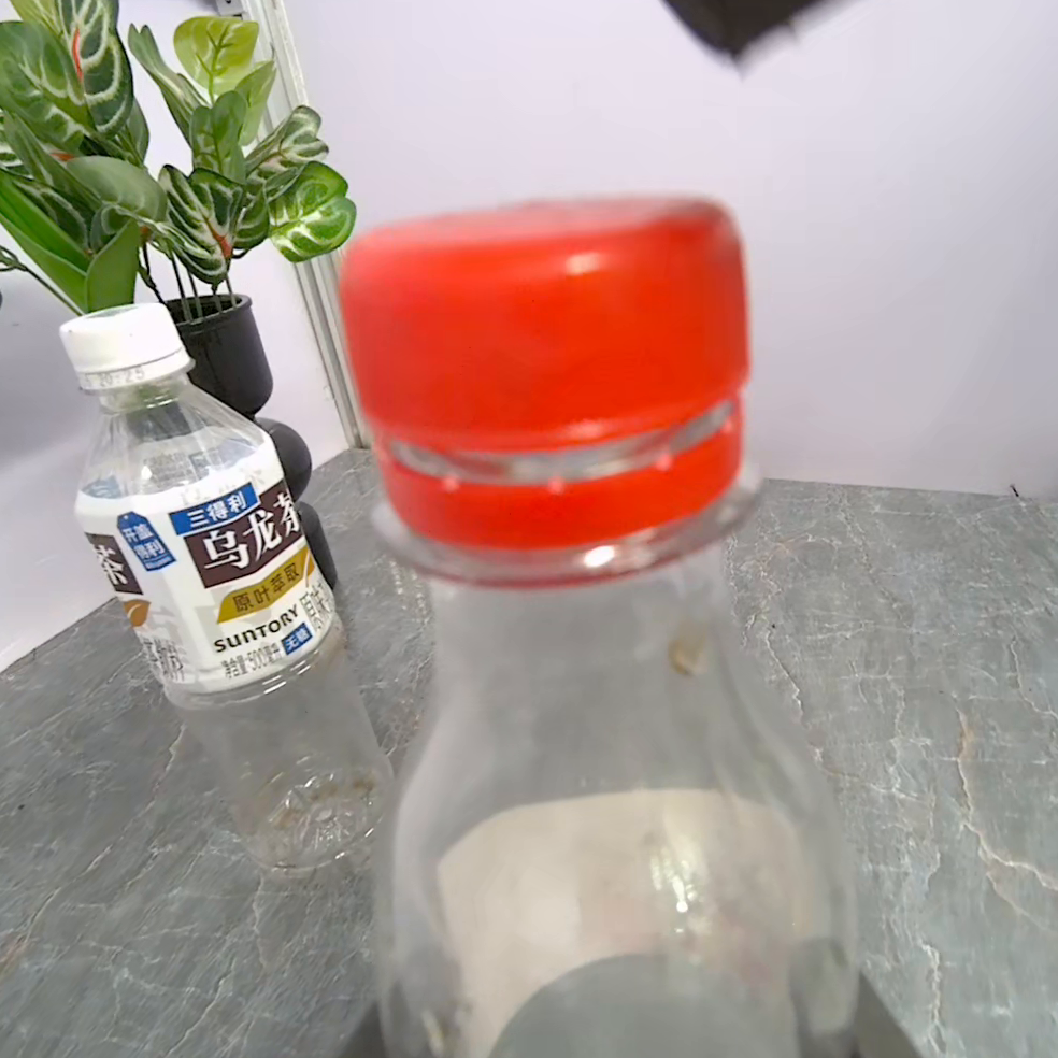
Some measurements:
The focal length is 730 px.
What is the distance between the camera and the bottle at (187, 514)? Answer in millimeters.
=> It's roughly 224 millimeters from the lens.
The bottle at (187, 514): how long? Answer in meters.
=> Around 0.213 meters long.
